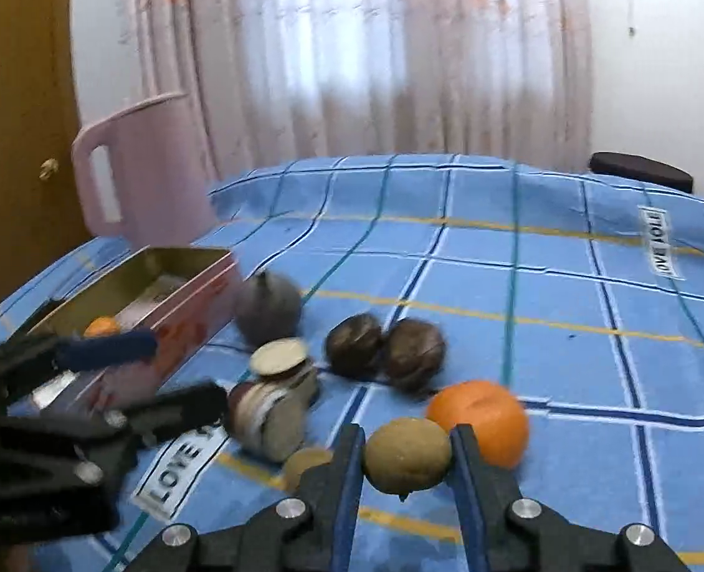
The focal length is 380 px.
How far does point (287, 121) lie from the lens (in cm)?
111.0

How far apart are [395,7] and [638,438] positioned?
60.50 inches

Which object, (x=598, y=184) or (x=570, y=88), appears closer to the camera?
(x=598, y=184)

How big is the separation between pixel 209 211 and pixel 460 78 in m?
1.31

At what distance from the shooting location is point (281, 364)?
193mm

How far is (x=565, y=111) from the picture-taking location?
1.81m

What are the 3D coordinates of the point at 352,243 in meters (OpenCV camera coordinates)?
(0.001, -0.044, 0.392)

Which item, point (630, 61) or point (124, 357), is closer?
point (124, 357)

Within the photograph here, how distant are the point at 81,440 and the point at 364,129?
52.97 inches

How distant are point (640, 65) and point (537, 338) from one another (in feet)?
8.21

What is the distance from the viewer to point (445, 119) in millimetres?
1411

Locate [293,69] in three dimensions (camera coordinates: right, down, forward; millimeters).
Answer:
(-207, -697, 1080)

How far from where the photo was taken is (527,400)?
17.8 cm

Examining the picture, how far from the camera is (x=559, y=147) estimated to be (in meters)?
1.89

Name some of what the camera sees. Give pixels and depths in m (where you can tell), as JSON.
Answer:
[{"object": "small tan round fruit", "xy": [407, 456], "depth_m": 0.099}, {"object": "loose orange", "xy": [481, 419]}]

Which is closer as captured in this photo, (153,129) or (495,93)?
(153,129)

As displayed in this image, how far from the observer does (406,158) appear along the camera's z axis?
1.515 feet

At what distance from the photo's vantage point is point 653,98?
1571 millimetres
